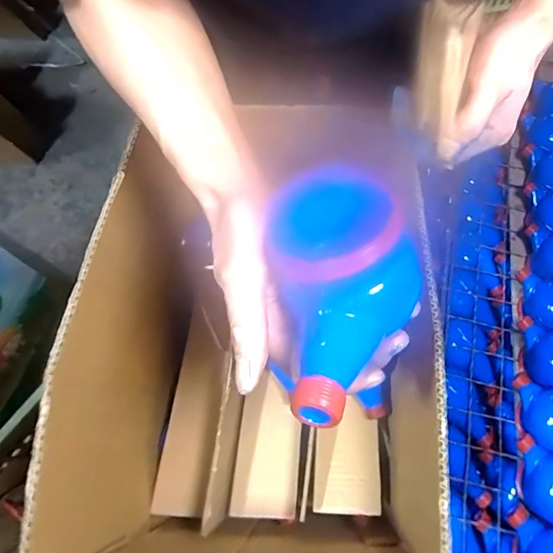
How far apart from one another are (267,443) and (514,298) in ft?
1.495

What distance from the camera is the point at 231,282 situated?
0.245 meters

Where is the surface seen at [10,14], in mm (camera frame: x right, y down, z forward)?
(-809, -818, 1349)

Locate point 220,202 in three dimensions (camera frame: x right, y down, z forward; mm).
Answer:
(-32, -47, 266)

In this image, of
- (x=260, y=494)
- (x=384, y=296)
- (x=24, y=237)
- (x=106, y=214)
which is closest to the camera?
(x=384, y=296)

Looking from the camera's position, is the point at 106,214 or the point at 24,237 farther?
the point at 24,237

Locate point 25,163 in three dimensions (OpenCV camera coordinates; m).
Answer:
(-0.710, -0.341, 1.321)

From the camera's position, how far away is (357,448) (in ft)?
1.702

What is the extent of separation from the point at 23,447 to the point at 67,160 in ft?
2.645

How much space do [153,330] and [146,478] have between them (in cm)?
16.0

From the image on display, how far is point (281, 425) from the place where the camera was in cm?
55.4

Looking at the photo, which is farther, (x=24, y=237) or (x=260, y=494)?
(x=24, y=237)

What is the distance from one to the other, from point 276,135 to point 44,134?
117.6cm

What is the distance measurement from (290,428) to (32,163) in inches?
46.50

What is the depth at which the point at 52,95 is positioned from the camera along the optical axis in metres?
1.387

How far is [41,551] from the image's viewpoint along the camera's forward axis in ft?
1.145

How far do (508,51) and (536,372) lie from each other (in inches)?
19.79

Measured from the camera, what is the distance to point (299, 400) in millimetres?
219

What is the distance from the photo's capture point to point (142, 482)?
0.532 m

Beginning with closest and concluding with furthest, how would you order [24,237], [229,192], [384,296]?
[384,296] → [229,192] → [24,237]

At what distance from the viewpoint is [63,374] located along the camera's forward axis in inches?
15.02

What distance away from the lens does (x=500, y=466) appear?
0.632 m

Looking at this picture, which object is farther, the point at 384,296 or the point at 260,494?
the point at 260,494
